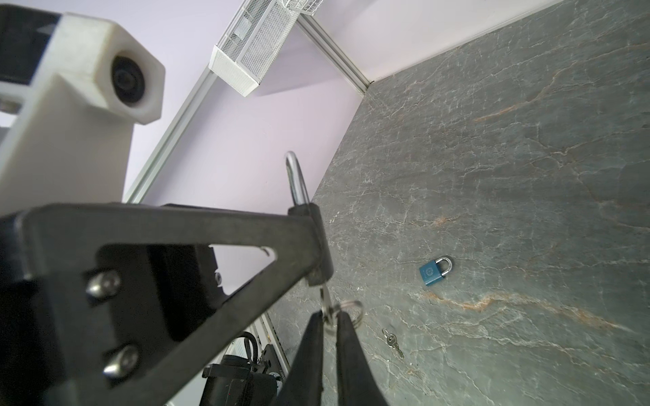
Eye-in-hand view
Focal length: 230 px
Compared with the spot now at the image centre, does the small blue padlock seen at (x=432, y=274) slip out of the picture earlier or later when the camera turns left?
earlier
In a sideways sweep starting at the far left edge of the camera view, does the gripper line up with the small blue padlock seen at (x=432, y=274) after or before its current spot?
after
